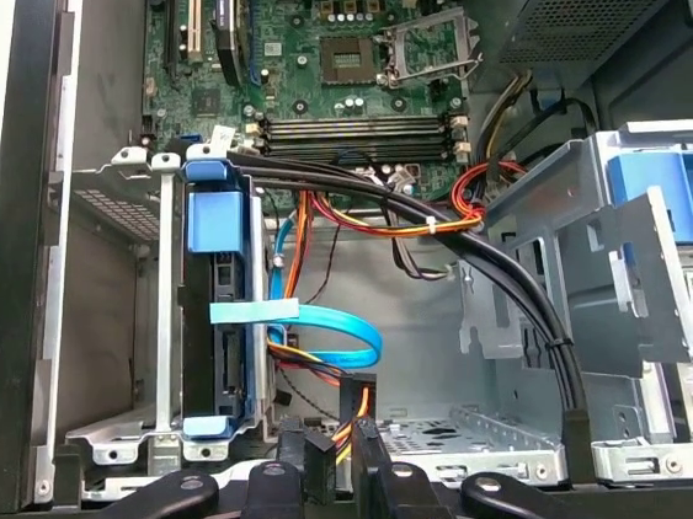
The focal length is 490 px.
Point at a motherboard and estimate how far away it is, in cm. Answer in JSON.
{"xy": [330, 53], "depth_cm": 37.9}
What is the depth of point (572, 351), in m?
0.21
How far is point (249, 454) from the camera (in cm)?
19.6
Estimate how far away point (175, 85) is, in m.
0.37
